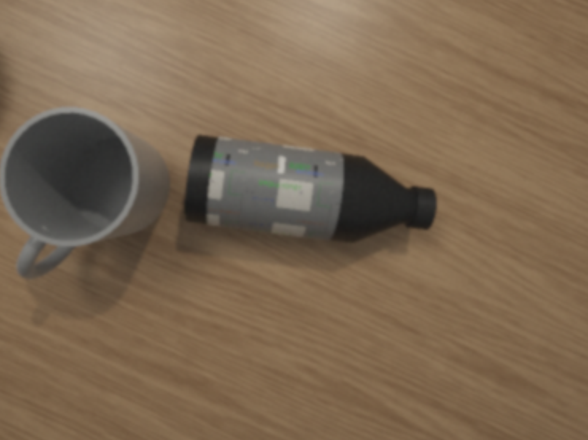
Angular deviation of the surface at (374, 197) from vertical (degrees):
62
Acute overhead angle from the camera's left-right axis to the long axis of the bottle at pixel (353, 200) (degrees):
8
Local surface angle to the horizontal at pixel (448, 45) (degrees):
0
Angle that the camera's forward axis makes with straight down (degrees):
5
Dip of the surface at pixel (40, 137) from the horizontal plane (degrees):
90
